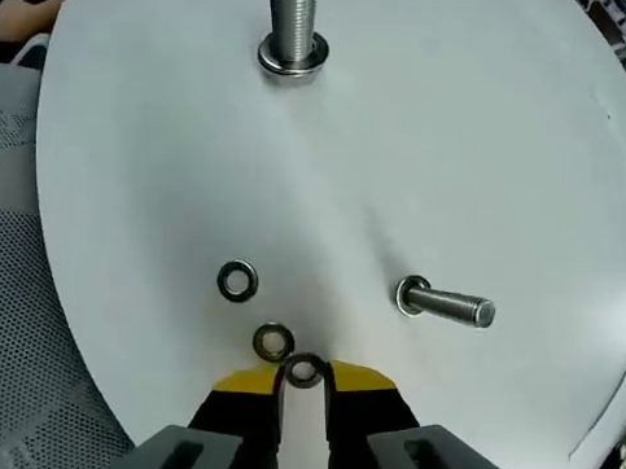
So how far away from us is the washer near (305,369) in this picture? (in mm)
about 122 mm

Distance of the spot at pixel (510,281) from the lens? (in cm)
about 13.5 cm

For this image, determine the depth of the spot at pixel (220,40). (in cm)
about 13.8 cm

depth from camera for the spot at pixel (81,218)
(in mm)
about 122 mm

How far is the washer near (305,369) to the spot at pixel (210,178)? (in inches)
about 4.2 in

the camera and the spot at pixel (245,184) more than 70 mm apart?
yep

